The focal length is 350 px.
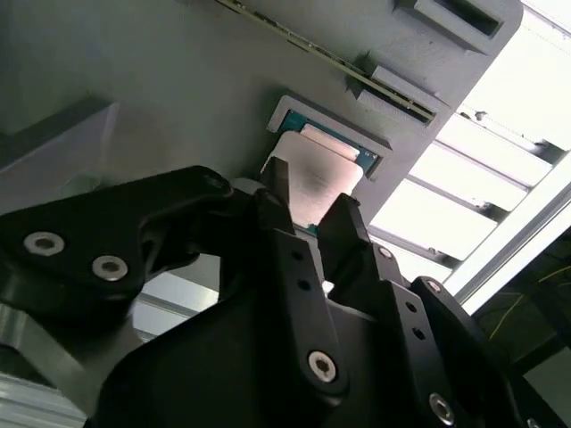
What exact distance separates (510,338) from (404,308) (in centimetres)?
169.6

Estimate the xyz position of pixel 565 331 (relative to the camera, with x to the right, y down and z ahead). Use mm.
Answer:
(887, 376, 1103)

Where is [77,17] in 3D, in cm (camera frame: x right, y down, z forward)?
(-8.8, -8.3, 14.8)

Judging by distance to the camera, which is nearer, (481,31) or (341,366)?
(341,366)

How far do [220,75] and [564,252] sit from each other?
1.419 metres

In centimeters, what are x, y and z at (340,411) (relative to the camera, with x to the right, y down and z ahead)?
(1.0, 3.5, 6.2)

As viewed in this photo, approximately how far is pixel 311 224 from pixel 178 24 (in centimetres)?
10.9

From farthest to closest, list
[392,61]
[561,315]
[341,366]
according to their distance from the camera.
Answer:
[561,315], [392,61], [341,366]

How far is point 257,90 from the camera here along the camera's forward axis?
160mm

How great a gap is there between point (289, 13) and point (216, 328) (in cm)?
12.9

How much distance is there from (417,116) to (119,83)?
0.435ft

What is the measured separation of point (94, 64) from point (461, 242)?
8.46 inches

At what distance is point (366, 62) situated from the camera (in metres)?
0.150

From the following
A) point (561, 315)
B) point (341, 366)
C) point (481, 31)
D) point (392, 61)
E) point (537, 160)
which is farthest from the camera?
point (561, 315)

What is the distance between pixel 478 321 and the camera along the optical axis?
1.386m

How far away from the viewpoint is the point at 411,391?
6.6cm

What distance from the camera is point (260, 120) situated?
0.168 meters

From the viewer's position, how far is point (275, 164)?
0.139 meters

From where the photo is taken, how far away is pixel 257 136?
17.2 centimetres

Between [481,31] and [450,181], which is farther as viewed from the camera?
[450,181]

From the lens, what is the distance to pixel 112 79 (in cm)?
16.1

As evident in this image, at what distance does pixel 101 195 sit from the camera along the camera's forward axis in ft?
0.270

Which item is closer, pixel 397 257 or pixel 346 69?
pixel 346 69
